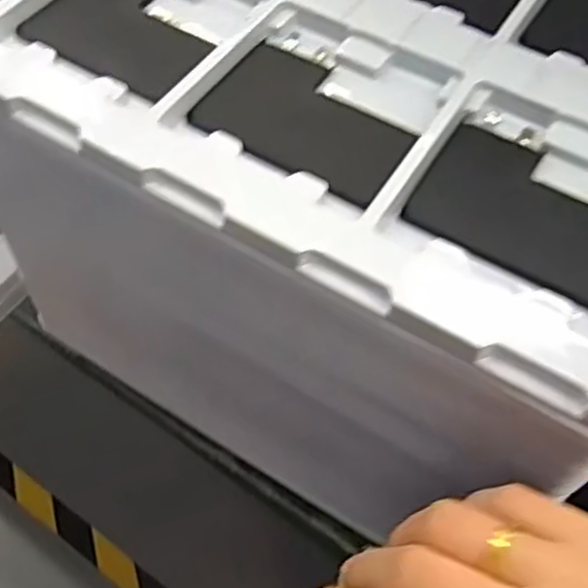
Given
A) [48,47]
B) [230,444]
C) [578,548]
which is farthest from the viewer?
[230,444]

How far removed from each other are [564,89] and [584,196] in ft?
0.18

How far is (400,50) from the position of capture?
0.32 m

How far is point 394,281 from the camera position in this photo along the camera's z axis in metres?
0.25

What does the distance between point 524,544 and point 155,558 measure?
1000 mm

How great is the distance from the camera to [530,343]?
0.772 feet

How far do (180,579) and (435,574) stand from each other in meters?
0.98

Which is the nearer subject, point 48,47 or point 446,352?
point 446,352

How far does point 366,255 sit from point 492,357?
0.180ft

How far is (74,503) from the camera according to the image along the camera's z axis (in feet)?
3.77

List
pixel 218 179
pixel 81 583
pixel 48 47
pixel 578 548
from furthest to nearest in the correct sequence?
pixel 81 583
pixel 48 47
pixel 218 179
pixel 578 548

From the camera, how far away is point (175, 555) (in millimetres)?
1096

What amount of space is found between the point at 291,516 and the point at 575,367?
25.1 centimetres

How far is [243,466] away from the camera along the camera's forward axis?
0.44 m

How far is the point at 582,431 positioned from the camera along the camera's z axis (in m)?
0.23

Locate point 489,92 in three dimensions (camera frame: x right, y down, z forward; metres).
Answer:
(0.084, -0.087, 0.305)

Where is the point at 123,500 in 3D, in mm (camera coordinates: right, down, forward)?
(-273, 329, 1127)

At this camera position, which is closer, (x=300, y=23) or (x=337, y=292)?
(x=337, y=292)

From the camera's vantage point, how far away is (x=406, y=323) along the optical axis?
0.800 feet

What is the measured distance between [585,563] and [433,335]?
0.263 ft

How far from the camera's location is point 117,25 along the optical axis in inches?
12.87

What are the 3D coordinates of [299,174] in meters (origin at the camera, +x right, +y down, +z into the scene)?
(0.002, -0.047, 0.276)

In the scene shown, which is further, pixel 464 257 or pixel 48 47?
pixel 48 47
